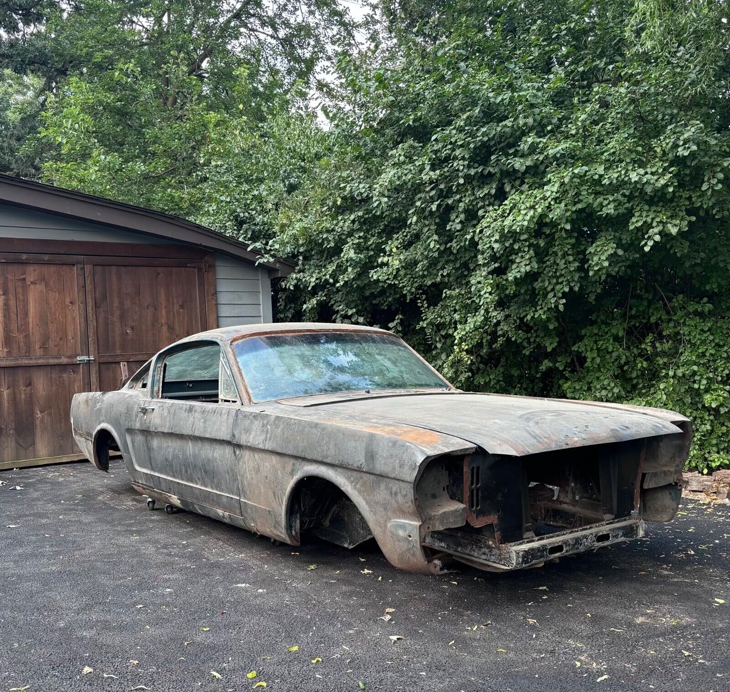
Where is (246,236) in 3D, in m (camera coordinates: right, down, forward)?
(-1.88, -1.73, 11.23)

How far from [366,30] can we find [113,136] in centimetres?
782

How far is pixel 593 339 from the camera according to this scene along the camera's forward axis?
7523mm

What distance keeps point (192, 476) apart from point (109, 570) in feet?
2.73

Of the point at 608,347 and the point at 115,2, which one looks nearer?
the point at 608,347

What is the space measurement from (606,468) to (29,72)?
75.6ft

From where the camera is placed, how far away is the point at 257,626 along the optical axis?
3.41 meters

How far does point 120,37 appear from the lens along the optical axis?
20.4m

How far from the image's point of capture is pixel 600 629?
10.7ft

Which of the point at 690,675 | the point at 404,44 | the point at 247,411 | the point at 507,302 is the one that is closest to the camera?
the point at 690,675

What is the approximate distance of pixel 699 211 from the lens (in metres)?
6.52

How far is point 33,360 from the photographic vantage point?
27.0 feet

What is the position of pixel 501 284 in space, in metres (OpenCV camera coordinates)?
(1.44, -0.65, 7.54)

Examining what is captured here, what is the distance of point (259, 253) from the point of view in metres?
10.2

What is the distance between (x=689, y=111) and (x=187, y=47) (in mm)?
18099

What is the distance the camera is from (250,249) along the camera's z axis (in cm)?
994

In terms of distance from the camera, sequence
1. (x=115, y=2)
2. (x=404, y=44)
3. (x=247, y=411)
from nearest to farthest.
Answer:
(x=247, y=411)
(x=404, y=44)
(x=115, y=2)

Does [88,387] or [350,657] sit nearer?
[350,657]

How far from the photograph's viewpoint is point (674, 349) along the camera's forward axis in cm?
703

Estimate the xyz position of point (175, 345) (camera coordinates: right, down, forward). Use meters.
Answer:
(-1.51, -0.01, 5.65)

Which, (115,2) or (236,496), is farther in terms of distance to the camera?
(115,2)

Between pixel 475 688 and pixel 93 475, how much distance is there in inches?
239

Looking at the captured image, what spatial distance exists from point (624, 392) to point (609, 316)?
0.81m
